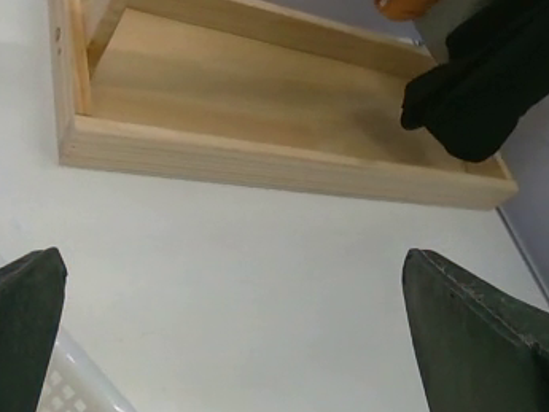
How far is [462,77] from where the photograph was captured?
0.604 meters

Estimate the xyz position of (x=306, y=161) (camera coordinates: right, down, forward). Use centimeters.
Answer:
(3.1, -4.4, 61.9)

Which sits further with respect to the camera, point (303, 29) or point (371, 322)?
point (303, 29)

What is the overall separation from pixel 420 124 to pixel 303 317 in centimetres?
23.3

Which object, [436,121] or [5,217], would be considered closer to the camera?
[5,217]

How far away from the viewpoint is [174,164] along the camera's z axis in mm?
563

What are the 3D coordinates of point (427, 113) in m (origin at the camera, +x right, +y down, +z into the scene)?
(0.155, -0.094, 0.634)

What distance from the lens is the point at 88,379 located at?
13.13 inches

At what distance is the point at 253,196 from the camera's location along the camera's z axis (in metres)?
0.621

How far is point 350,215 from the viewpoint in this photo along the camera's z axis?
2.246ft

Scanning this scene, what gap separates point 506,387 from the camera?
0.306 ft

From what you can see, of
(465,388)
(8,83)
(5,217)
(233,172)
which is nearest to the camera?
(465,388)

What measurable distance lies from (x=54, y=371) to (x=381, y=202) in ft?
1.529

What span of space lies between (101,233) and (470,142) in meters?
0.398

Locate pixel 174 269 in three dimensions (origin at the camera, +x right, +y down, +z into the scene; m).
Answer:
(-0.085, 0.054, 0.527)

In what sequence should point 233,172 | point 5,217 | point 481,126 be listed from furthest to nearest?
point 481,126
point 233,172
point 5,217

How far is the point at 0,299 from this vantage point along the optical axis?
114 millimetres

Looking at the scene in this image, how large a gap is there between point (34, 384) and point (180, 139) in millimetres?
421

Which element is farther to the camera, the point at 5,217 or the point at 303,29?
the point at 303,29

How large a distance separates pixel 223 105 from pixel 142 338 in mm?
281

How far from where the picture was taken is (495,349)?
97mm

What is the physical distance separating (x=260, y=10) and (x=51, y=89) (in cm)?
27.3

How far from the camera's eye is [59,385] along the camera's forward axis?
0.341 metres
